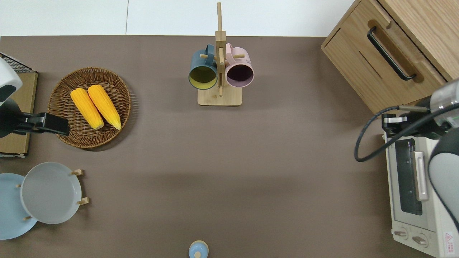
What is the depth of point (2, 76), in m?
0.348
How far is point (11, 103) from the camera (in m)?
0.403
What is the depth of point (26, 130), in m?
0.445
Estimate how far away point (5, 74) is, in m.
0.350
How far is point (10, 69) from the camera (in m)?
0.358
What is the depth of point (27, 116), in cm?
43.2
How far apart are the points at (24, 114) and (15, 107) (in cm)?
1.9
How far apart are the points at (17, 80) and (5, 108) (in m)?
0.067
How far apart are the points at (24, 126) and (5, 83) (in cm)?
11.5
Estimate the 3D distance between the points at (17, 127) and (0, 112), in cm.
6.6
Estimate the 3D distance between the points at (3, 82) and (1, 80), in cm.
0.4
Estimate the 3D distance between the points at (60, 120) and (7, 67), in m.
0.138
